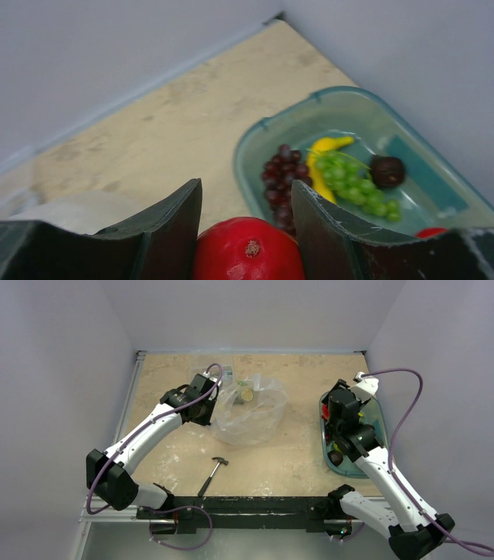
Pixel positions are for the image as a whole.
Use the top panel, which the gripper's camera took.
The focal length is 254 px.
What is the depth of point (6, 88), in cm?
47.2
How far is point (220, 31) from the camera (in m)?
0.61
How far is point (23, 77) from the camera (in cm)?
47.3
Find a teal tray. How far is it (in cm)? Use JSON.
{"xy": [326, 96], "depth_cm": 40.3}
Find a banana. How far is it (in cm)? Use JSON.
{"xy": [323, 146], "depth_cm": 41.1}
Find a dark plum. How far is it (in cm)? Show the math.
Position in the image: (388, 172)
Opposite edges: (388, 156), (388, 189)
Apparent span = 189 − 156 = 33 px
Physical span ≈ 4.7 cm
Distance from the camera = focal length × physical span / apparent span = 254 × 4.7 / 33 = 36.2 cm
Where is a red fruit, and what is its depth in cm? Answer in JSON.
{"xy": [248, 254], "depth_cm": 9.5}
